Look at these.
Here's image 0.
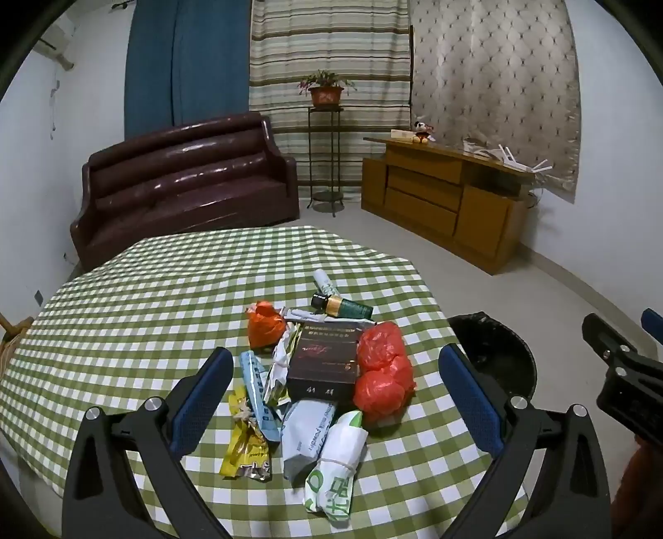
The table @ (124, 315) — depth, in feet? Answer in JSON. {"value_ft": 0.8}
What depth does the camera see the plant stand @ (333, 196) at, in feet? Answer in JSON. {"value_ft": 6.8}
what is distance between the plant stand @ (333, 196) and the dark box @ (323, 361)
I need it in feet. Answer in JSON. {"value_ft": 6.7}
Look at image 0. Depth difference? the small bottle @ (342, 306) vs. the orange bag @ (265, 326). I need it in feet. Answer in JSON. {"value_ft": 0.1}
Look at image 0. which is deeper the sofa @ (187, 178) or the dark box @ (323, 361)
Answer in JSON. {"value": "sofa"}
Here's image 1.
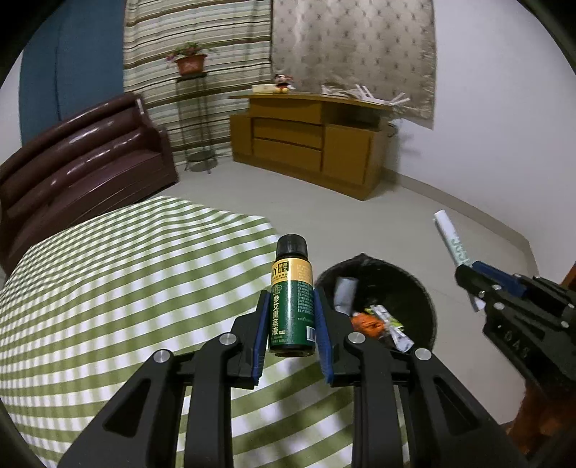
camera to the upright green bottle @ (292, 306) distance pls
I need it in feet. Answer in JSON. {"value_ft": 0.4}
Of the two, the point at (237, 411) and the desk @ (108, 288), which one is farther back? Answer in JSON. {"value": "desk @ (108, 288)"}
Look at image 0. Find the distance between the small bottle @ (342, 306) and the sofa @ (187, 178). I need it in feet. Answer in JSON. {"value_ft": 6.5}
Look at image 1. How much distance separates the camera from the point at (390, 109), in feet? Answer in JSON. {"value_ft": 3.8}
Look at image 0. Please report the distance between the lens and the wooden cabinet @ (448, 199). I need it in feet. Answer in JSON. {"value_ft": 4.4}
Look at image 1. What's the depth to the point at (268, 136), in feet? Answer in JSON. {"value_ft": 5.0}
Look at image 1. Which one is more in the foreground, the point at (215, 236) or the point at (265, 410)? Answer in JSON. {"value": "point at (265, 410)"}
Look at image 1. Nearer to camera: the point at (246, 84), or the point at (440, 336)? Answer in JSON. {"value": "point at (440, 336)"}
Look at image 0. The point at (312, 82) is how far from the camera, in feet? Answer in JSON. {"value_ft": 4.9}
